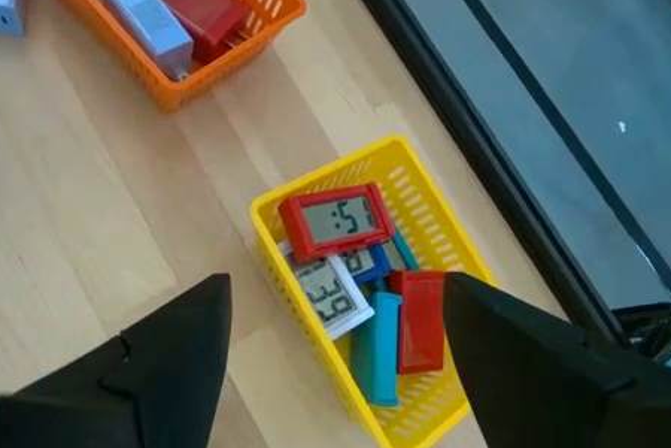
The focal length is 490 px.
The estimated width of the red digital clock at (337, 221) is 34 mm.
